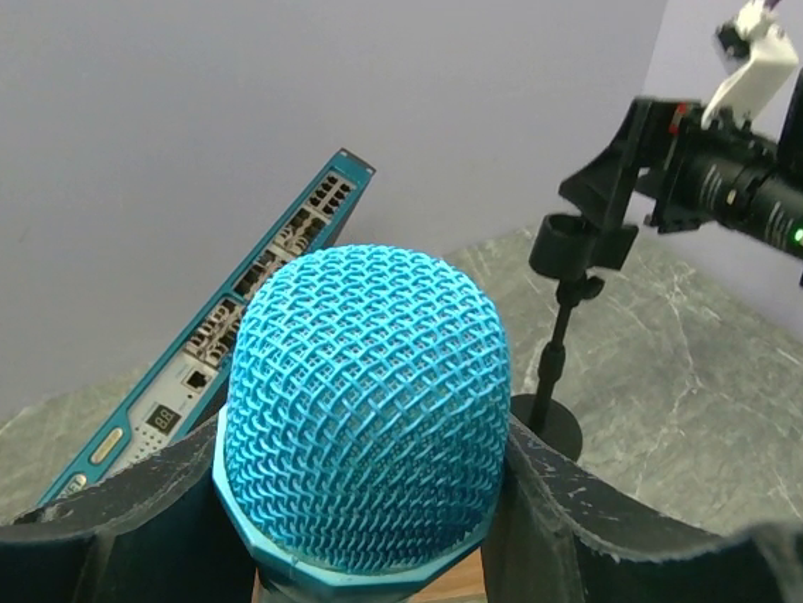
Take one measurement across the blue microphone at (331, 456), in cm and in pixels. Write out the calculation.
Actual size ≈ 4.6 cm
Edge pixels: (214, 456), (503, 456)
Size in pixels = 503 - 214 = 289 px
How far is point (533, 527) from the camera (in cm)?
8.0
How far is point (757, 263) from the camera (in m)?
0.878
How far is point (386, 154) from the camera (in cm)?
79.3
